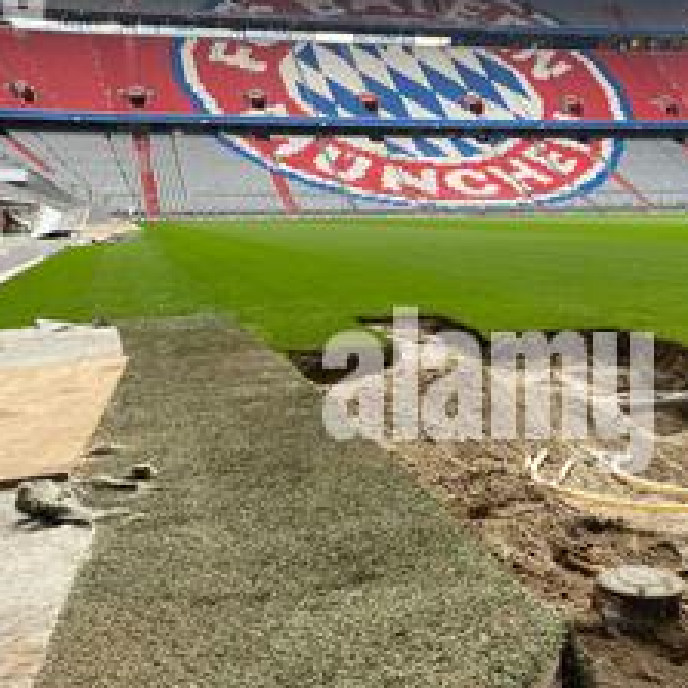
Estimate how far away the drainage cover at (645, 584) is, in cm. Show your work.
Edges: (596, 576), (684, 588)
Real size ~ 30.1 cm
Apparent size = sqrt((684 - 596)**2 + (588 - 576)**2) = 89 px
Focal length ~ 990 px
Depth = focal length * real size / apparent size = 990 * 30.1 / 89 = 334.8 cm
